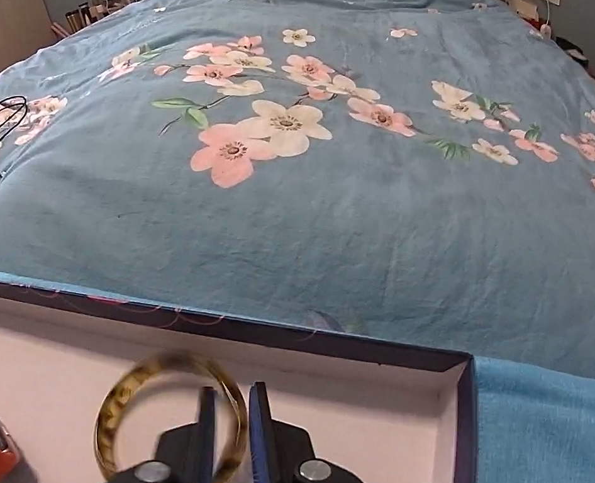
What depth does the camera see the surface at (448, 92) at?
56.8cm.
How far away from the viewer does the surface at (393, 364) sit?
13.0cm.
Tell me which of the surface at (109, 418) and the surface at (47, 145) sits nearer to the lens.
The surface at (109, 418).
